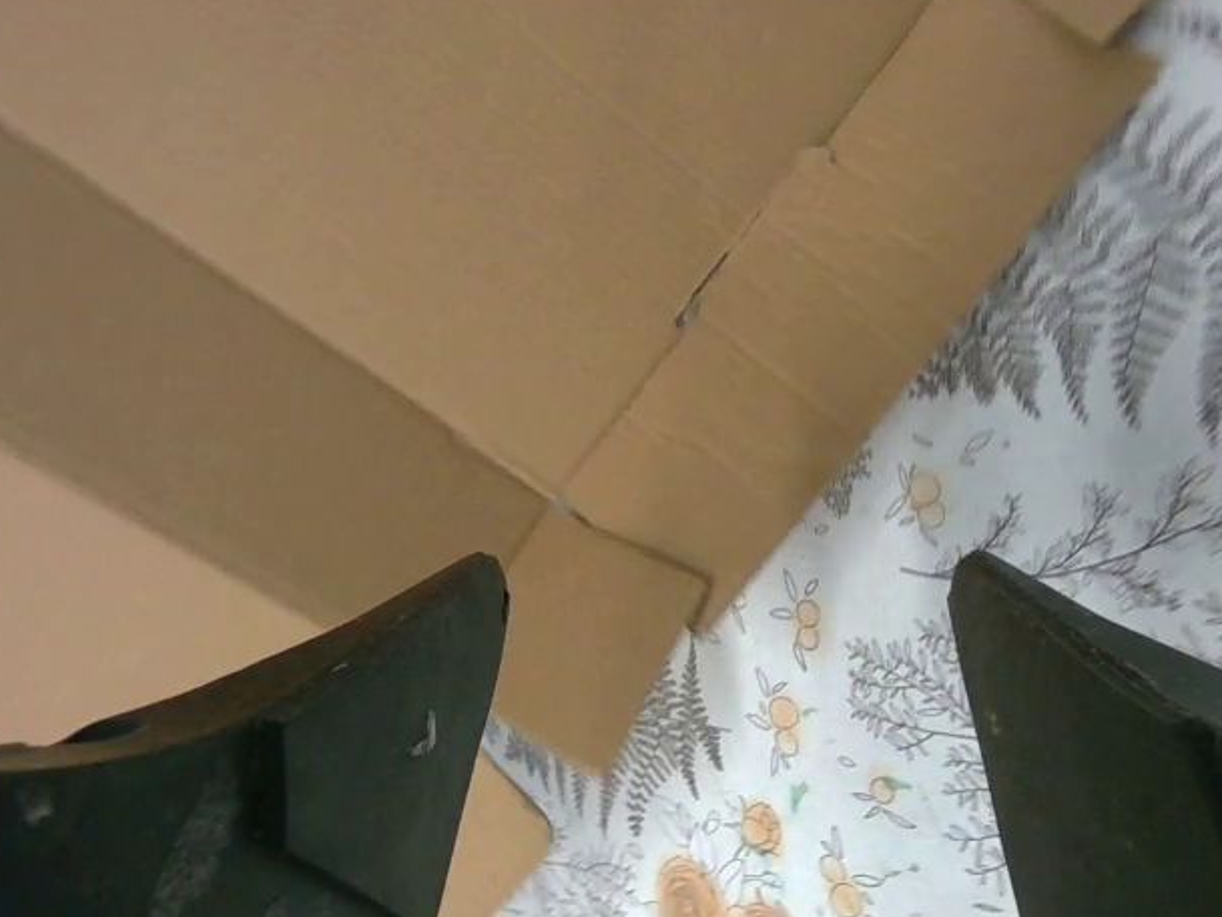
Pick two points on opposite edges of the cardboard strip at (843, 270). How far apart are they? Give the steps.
Physical span ≈ 5.6 cm
Opposite edges: (767, 209), (935, 344)
Span in pixels = sqrt((935 - 767)^2 + (344 - 209)^2) = 216 px
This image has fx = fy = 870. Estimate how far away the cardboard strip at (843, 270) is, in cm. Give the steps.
Depth = focal length * physical span / span in pixels = 870 * 5.6 / 216 = 22.6 cm
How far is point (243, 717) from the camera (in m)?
0.079
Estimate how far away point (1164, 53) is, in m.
0.203
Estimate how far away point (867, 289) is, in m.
0.224
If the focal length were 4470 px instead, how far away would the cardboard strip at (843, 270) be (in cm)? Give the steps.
Depth = focal length * physical span / span in pixels = 4470 * 5.6 / 216 = 115.9 cm
